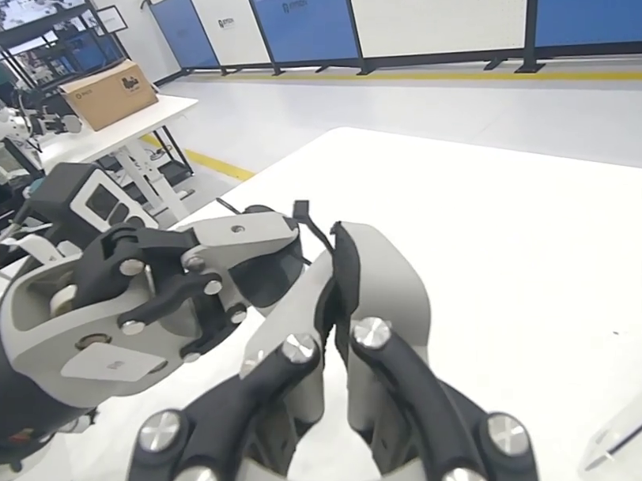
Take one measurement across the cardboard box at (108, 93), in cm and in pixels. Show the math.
Physical size ≈ 29.6 cm
Edges: (74, 110), (145, 77)
Size in pixels = √((145 − 74)² + (110 − 77)²) = 78 px
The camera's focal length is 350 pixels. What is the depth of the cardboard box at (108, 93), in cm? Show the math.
Depth = focal length × physical size / size in pixels = 350 × 29.6 / 78 = 132.8 cm
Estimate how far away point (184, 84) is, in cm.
428.5
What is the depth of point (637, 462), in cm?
20.2
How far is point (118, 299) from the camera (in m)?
0.15
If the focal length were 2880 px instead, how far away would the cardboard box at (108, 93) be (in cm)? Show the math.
Depth = focal length × physical size / size in pixels = 2880 × 29.6 / 78 = 1092.9 cm
